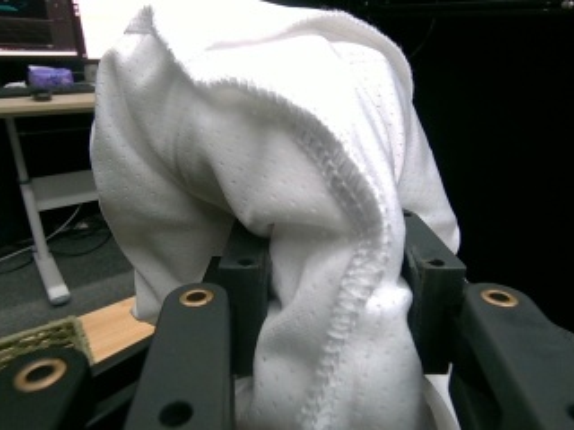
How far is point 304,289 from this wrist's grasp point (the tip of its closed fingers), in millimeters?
39

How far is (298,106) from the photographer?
73mm

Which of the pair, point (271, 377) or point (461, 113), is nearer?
point (271, 377)

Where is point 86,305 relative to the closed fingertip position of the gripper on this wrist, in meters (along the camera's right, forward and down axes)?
(-0.779, 1.375, 0.341)

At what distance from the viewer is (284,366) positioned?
0.075 meters

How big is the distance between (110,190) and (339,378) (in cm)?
7.0

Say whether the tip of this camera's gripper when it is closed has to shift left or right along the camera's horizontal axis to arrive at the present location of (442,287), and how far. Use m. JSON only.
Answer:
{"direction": "right", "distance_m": 0.021}

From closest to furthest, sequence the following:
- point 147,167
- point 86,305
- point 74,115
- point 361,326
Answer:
point 361,326 < point 147,167 < point 86,305 < point 74,115

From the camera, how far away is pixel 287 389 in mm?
73

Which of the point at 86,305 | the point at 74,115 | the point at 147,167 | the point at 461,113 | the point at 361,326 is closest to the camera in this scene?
the point at 361,326

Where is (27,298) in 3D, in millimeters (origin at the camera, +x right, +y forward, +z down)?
(-999, 1485, 321)

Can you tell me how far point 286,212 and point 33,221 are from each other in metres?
1.860

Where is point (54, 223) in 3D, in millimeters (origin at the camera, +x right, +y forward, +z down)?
(-1106, 1840, 38)

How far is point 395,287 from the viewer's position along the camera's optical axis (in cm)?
7.6

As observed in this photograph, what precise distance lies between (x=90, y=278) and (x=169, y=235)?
1.767 m

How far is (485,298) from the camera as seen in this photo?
0.237ft

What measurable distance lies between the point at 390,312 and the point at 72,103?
1.476 meters

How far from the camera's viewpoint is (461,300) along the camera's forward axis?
76 millimetres

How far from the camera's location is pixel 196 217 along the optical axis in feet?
0.327

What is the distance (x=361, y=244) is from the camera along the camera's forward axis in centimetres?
7.4

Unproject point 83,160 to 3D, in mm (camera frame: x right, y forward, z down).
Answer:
(-945, 1796, -254)

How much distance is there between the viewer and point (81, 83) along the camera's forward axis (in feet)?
5.264

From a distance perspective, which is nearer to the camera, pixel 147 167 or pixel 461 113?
pixel 147 167

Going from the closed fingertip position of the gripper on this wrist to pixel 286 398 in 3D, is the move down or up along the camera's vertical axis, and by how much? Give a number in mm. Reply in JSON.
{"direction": "down", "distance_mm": 27}

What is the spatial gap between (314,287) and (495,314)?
3.2 centimetres

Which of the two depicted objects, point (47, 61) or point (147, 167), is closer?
point (147, 167)

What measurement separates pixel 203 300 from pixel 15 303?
1.738 metres
